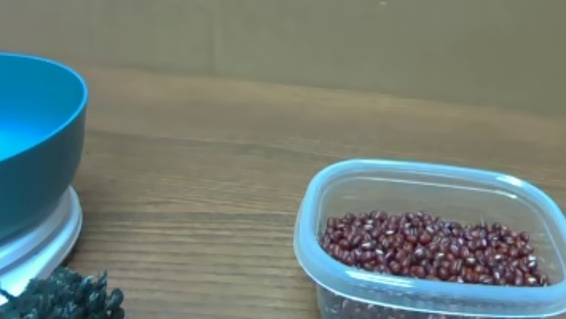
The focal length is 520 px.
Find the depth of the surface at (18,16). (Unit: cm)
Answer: 65.5
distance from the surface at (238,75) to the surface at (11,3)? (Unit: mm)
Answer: 277
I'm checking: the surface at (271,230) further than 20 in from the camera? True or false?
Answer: false
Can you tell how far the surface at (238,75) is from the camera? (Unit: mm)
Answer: 642
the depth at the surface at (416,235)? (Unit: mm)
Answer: 317
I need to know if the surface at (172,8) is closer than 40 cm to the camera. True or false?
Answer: false
